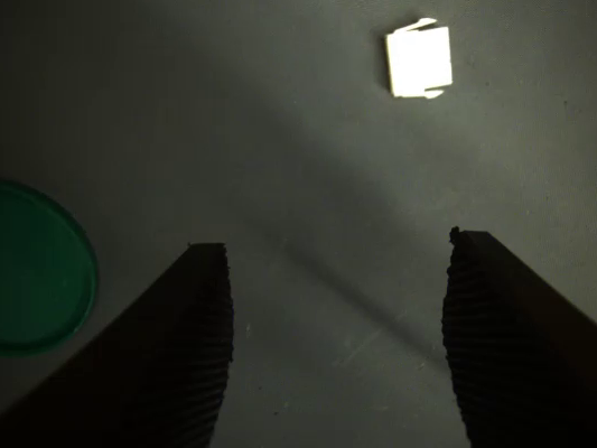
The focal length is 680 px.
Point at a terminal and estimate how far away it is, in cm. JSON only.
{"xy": [419, 62], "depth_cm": 25.5}
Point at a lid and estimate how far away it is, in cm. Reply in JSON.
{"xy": [21, 269], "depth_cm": 27.1}
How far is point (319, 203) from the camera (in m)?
0.273
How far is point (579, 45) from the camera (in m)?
0.263
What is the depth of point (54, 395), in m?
0.076
